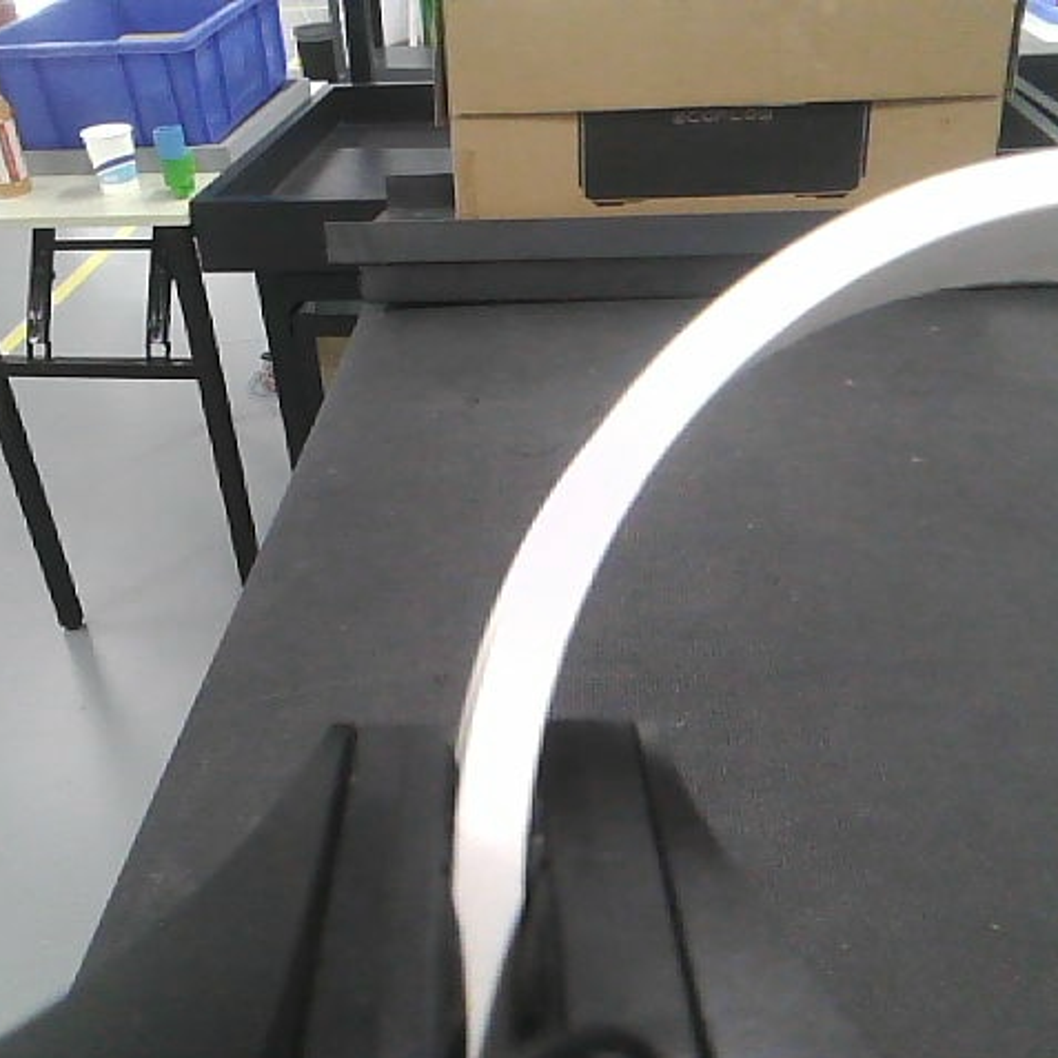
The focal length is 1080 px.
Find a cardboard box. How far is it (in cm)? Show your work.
Location: (717, 67)
Edge pixels: (451, 108), (1001, 108)
Size in pixels = 1001 - 451 = 550 px
Real size ~ 45.7 cm
Distance from the camera = focal length * real size / size in pixels = 1080 * 45.7 / 550 = 89.7 cm
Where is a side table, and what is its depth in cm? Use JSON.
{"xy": [7, 209], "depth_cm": 148.2}
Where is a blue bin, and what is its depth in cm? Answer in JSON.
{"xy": [187, 80], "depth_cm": 151.3}
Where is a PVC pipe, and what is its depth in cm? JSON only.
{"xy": [531, 619], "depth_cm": 10.4}
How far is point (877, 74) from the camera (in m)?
0.90
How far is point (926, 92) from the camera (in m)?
0.91
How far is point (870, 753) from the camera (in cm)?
51.4
